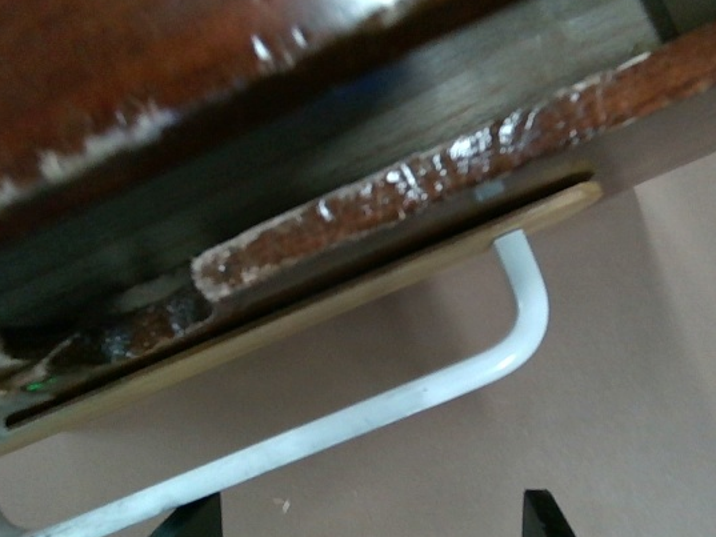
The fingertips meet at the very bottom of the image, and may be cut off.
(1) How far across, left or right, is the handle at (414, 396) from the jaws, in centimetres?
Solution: 1.3 cm right or so.
